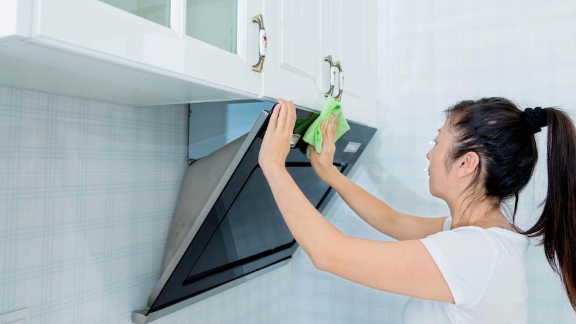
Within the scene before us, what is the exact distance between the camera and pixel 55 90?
81cm

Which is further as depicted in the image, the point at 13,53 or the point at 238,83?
the point at 238,83

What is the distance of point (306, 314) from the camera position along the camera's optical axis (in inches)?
67.8

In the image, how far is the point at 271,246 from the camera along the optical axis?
4.61 feet

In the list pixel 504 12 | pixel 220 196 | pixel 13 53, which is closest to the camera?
pixel 13 53

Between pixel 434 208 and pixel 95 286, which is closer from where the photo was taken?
pixel 95 286

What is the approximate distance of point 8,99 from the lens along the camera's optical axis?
2.54ft

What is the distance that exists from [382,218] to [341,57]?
1.69 ft

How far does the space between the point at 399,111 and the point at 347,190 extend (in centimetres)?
47

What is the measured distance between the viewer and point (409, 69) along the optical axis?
5.08ft

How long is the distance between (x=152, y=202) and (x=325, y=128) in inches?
19.5

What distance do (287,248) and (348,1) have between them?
0.91 meters

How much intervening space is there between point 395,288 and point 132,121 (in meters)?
0.72

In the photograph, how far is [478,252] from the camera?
31.0 inches

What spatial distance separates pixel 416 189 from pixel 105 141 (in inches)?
42.6

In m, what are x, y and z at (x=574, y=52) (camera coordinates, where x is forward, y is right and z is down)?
(1.32, 0.92, -0.35)

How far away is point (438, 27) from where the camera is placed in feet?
4.95

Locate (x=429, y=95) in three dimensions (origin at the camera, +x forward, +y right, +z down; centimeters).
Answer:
(151, 52, -25)

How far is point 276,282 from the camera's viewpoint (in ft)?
5.37

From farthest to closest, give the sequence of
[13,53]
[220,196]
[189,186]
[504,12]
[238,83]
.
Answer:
[504,12], [189,186], [220,196], [238,83], [13,53]

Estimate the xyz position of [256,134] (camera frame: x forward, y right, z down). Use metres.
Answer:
(0.87, -0.07, -0.06)

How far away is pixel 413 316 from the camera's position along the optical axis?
987 mm

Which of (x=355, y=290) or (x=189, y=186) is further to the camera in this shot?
(x=355, y=290)
